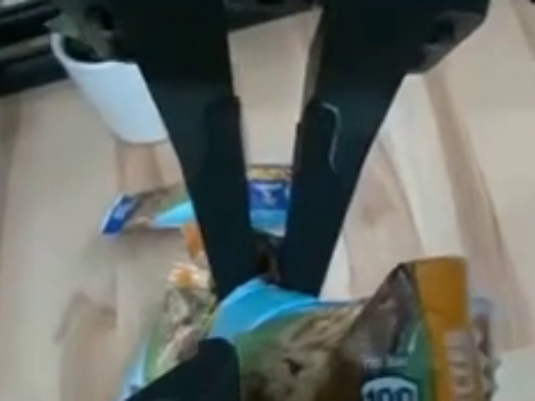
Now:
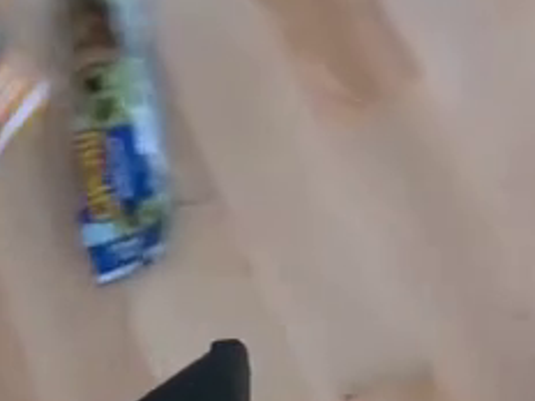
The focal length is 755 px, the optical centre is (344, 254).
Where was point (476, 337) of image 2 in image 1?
out of view
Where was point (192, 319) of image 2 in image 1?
out of view
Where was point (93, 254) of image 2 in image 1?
out of view
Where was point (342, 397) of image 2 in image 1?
out of view
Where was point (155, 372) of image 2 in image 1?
out of view
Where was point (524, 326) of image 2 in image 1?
out of view
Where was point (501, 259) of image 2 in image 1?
out of view
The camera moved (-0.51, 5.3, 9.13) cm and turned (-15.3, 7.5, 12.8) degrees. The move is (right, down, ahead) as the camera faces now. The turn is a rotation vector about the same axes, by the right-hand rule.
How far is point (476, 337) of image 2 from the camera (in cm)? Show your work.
In image 1: out of view, so can't triangulate
Depth by eye ~ 25.3 cm
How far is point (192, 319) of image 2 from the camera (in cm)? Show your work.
In image 1: out of view, so can't triangulate
Depth by eye ~ 27.0 cm
